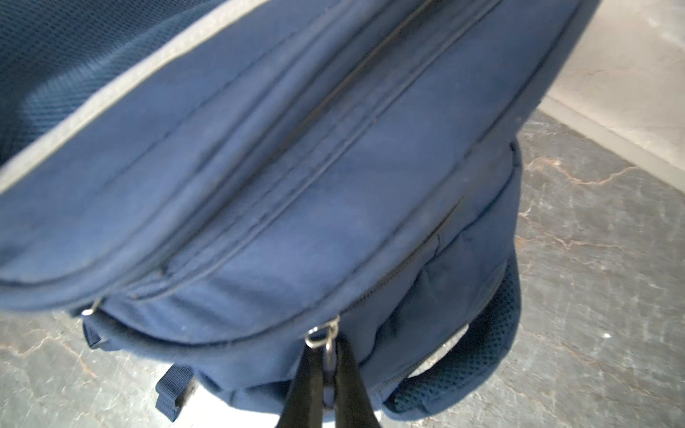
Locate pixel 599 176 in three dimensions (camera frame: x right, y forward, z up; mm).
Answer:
(284, 252, 36)

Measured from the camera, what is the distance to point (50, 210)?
5.7cm

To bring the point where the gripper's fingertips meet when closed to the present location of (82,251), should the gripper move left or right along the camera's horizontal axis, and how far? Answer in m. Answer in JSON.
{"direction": "left", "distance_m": 0.057}

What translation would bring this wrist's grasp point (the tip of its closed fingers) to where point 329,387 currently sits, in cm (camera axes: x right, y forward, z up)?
(0.1, -2.0, 0.0)

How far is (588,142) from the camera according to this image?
0.260 m

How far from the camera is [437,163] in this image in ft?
0.248

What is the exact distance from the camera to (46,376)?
10.25 inches

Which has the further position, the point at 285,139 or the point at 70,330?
the point at 70,330

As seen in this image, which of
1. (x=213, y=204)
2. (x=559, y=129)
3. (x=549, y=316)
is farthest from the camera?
(x=559, y=129)

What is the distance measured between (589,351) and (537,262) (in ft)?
0.275

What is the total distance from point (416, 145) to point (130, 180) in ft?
0.252

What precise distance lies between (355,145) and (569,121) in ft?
1.090

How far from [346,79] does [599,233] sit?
325 millimetres

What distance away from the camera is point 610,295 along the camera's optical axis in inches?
9.12

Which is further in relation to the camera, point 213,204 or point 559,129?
point 559,129

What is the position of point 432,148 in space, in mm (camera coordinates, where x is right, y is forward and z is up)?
(32, 75, 19)

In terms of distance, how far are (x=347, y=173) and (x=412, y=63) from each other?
0.036 meters

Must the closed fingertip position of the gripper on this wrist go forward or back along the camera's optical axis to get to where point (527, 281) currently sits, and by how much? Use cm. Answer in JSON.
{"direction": "forward", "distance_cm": 14.5}

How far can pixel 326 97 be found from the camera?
2.60 inches

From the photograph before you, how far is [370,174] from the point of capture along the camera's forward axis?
0.234 feet

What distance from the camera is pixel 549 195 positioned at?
9.94 inches

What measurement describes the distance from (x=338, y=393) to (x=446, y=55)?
0.099 metres

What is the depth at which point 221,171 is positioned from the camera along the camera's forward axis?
57 mm

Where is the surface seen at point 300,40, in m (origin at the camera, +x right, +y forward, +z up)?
(-0.008, 0.061, 0.041)

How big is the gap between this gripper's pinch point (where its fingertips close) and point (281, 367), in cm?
2.0

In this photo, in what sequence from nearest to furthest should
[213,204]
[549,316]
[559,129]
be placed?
[213,204]
[549,316]
[559,129]
